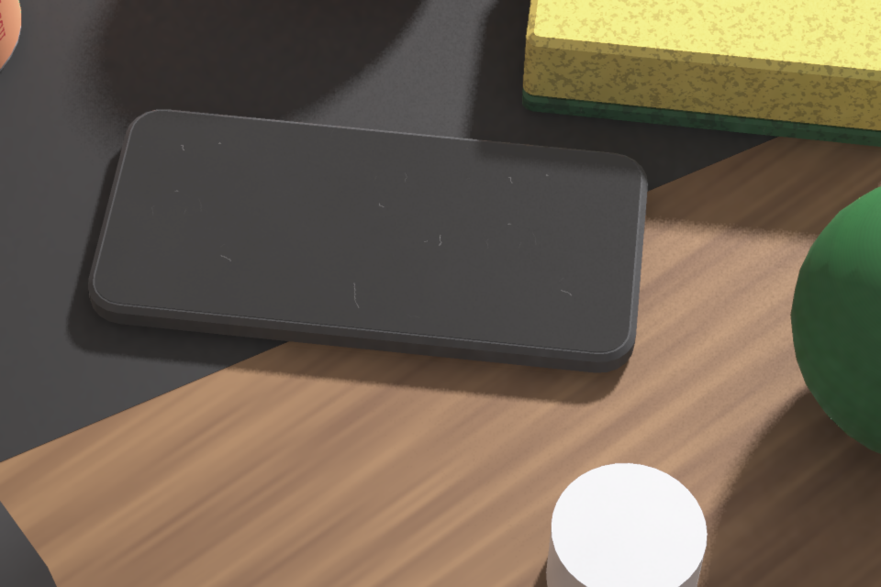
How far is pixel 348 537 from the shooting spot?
1.802 feet

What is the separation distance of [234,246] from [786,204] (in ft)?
0.499

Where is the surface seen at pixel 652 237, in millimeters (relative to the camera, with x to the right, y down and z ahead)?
(58, -15, 605)

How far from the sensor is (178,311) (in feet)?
1.897

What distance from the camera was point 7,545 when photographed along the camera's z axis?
14.41 inches

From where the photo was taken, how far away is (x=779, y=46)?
60.5 cm

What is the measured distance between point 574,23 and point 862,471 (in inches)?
5.73

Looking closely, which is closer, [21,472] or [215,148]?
[21,472]

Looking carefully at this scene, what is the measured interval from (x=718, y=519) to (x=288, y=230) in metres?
0.138

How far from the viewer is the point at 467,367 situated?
579 millimetres

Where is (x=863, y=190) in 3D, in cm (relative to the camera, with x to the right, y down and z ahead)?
(11.7, -2.9, 61.5)

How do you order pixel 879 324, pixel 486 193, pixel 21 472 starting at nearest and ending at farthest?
pixel 879 324, pixel 21 472, pixel 486 193

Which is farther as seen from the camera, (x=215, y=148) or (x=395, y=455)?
(x=215, y=148)

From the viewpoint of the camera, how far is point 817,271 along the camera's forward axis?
535mm

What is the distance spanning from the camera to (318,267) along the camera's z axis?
587 mm

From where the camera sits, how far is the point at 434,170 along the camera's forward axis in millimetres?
606

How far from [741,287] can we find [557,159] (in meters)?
0.062

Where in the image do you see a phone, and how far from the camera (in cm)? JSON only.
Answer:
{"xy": [373, 240], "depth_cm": 59.2}
